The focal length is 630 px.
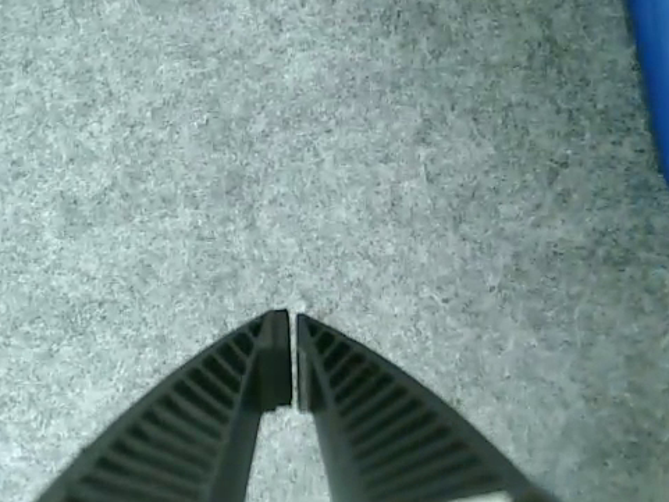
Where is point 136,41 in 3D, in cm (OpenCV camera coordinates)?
(-7.9, -8.3, 24.6)

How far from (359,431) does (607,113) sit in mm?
190

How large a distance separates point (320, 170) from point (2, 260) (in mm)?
141

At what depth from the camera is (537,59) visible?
0.776ft

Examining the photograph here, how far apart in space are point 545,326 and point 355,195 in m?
0.09

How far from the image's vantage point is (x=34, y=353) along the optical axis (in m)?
0.27

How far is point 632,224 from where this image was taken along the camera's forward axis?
0.801 feet

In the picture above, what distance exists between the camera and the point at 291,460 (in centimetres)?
27.1

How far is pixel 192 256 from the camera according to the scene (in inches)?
10.21

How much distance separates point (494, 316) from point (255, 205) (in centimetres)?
10.6

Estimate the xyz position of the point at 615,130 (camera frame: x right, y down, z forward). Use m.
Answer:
(0.107, -0.046, 0.238)

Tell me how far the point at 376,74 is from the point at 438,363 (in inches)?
4.68

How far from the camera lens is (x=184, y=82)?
0.25 meters

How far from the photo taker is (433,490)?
0.08 meters

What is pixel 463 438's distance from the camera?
0.305 ft

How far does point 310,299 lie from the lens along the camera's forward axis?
0.26 m

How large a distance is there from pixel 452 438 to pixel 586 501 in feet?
0.67

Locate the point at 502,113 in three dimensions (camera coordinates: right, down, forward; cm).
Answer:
(6.5, -5.3, 24.1)
